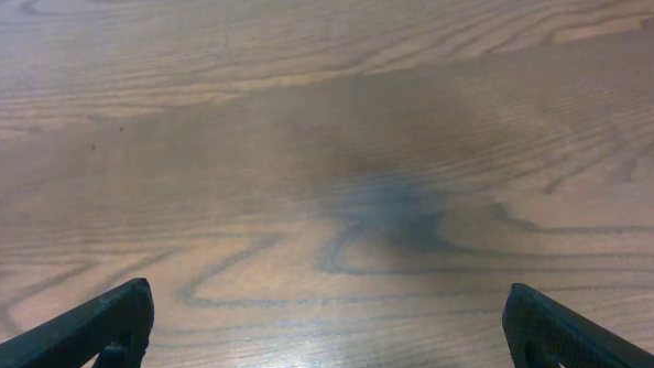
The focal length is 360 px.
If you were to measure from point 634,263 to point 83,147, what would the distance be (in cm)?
58.6

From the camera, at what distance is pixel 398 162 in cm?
37.1

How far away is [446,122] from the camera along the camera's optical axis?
0.383 m

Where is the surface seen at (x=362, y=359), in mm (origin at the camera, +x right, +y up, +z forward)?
(30, -149, 303)

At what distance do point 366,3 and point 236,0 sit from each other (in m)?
0.185

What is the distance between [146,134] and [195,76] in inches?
3.77

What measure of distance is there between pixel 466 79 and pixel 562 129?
11.1cm

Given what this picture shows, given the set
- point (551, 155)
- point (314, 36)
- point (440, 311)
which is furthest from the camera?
point (314, 36)

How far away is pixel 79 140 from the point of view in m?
0.434

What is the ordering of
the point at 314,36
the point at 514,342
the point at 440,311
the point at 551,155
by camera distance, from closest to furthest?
the point at 514,342, the point at 440,311, the point at 551,155, the point at 314,36

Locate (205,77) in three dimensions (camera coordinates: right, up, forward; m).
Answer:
(-0.154, 0.135, 0.450)

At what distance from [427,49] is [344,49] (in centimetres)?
10.1

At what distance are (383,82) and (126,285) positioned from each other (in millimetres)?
375

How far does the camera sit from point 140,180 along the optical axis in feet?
1.316

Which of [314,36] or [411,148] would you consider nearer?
[411,148]

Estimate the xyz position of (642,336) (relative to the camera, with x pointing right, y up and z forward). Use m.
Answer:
(0.253, -0.122, 0.285)

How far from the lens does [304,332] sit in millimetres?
318

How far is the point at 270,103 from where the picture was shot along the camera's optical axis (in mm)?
422

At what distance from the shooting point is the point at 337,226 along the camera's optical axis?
35.2 centimetres

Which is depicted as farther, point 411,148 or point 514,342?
point 411,148

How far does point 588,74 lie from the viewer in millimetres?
385

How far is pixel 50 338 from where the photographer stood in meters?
0.063

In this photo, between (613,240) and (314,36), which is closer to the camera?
(613,240)
